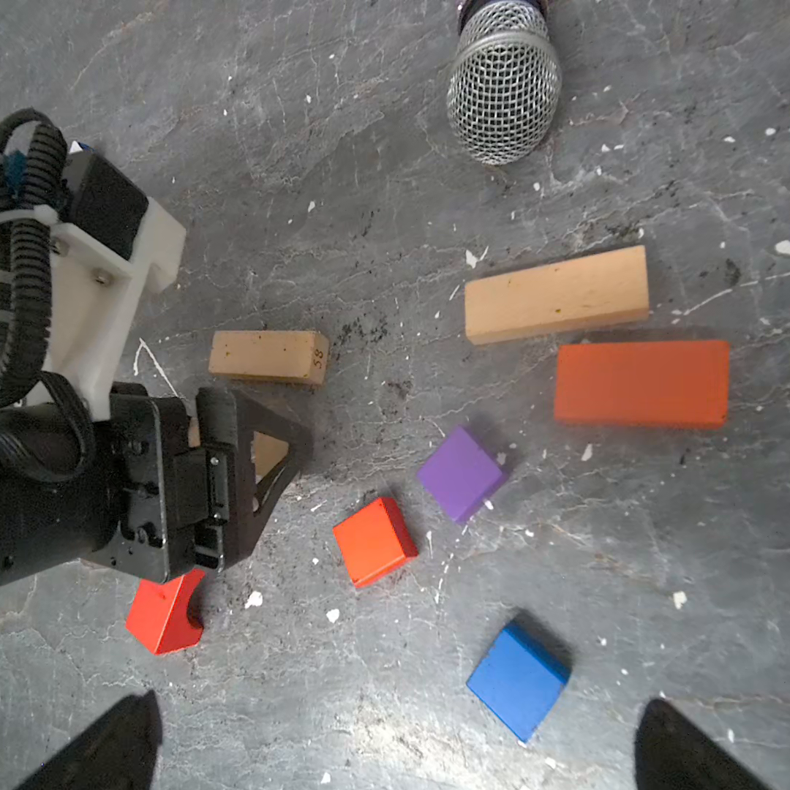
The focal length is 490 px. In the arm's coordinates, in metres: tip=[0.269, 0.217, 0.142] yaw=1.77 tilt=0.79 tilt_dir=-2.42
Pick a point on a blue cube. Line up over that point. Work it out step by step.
Blue cube: pixel (518, 681)
Going straight down, the gripper lands at: (525, 624)
Gap right in the image ≈ -0.002 m
Gap up in the image ≈ -0.019 m
Image right, in the arm's axes = (cos(yaw), sin(yaw)) = (cos(1.77), sin(1.77)) = (-0.198, 0.980)
Image up, in the arm's axes = (-sin(yaw), cos(yaw)) = (-0.980, -0.198)
Move = gap right · image right + gap up · image up = -0.002 · (-0.198, 0.980) + (-0.019) · (-0.980, -0.198) = (0.019, 0.002) m
Goal = tip + move = (0.269, 0.217) + (0.019, 0.002) = (0.288, 0.219) m
Length of the move = √(0.019² + 0.002²) = 0.019 m
Lined up before moving (within 0.02 m)? 0.019 < 0.02, so yes
